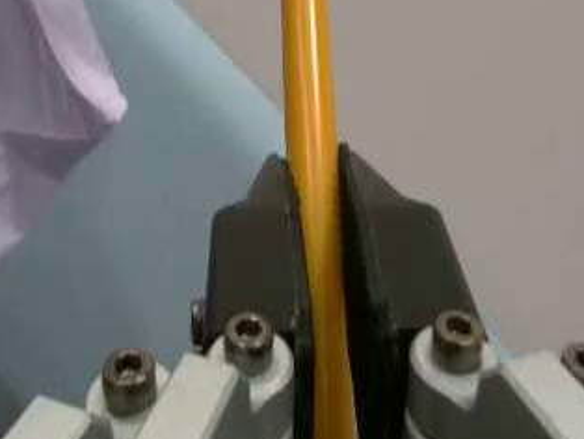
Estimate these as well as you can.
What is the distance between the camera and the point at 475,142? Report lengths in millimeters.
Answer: About 704 mm from the camera.
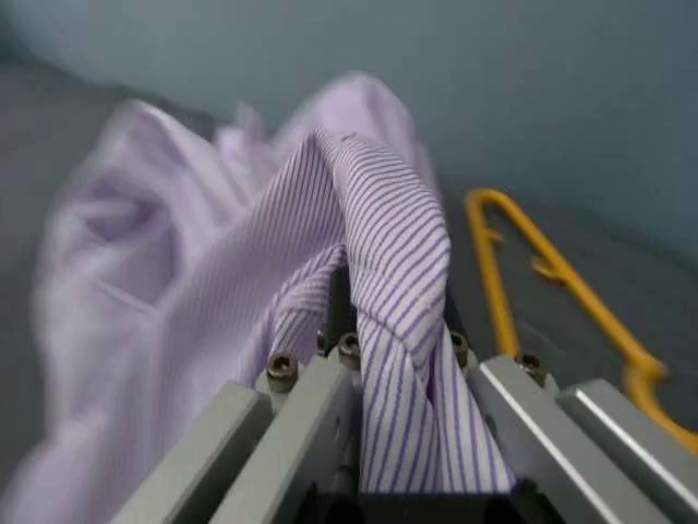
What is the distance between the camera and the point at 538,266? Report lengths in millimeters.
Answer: About 353 mm from the camera.
